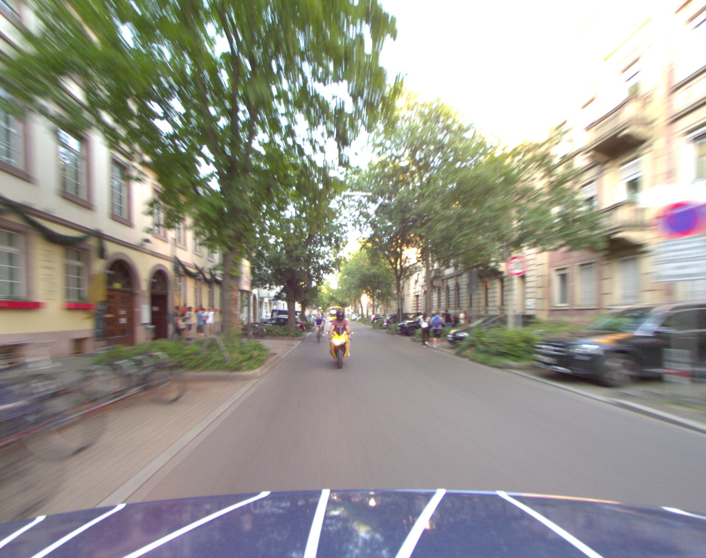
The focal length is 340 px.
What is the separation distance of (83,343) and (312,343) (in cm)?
1117

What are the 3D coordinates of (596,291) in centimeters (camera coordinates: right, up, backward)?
(1037, -66, -1564)

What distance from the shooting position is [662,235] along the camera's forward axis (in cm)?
594

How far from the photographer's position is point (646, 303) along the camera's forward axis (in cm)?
1290

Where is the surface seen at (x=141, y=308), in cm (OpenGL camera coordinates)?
(-948, -132, -1439)

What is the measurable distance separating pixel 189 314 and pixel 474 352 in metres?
13.6

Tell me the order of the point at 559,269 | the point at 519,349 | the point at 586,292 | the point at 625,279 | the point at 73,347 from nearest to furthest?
the point at 519,349 → the point at 73,347 → the point at 625,279 → the point at 586,292 → the point at 559,269

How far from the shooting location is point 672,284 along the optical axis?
5815mm

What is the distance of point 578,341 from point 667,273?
2398 mm

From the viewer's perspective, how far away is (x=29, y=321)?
8753mm

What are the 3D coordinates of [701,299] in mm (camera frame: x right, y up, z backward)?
(10664, -715, -11435)

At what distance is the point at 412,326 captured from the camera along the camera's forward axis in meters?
24.4

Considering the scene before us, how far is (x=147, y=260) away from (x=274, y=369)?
9.43 m

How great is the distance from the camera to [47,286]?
9494mm

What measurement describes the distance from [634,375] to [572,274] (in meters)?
11.0

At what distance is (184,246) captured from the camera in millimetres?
19400

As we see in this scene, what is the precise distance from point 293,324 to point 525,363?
1469 centimetres

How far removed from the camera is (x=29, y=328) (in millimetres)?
8742

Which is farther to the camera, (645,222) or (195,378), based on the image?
(645,222)

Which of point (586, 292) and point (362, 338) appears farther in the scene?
point (362, 338)

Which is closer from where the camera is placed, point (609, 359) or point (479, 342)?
point (609, 359)

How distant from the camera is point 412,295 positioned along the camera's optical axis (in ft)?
156

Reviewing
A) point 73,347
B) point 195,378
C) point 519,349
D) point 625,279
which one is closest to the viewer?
point 195,378
